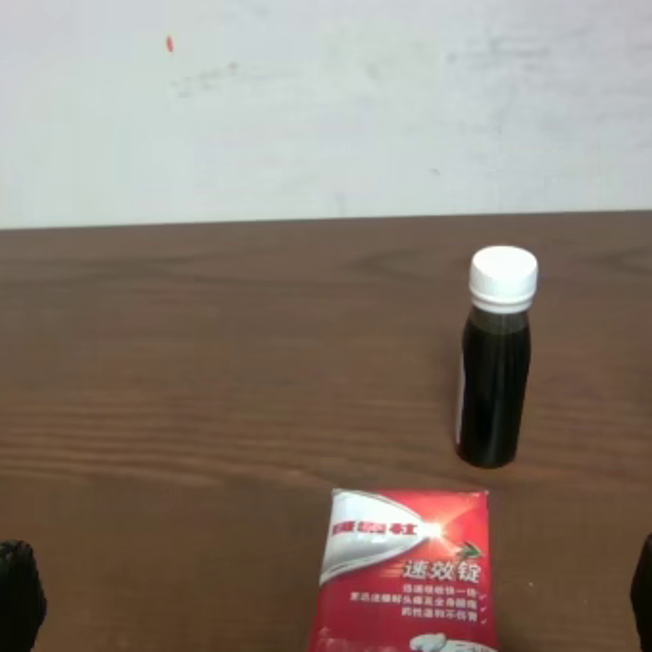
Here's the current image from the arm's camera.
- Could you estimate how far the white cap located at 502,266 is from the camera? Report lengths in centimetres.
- 27.4 centimetres.
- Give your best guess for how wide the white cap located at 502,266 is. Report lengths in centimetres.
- 2.8 centimetres.
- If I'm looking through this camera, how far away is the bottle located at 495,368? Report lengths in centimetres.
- 29.8 centimetres.
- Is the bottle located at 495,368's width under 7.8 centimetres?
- Yes.
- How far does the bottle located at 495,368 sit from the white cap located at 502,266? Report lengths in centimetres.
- 5.1 centimetres.
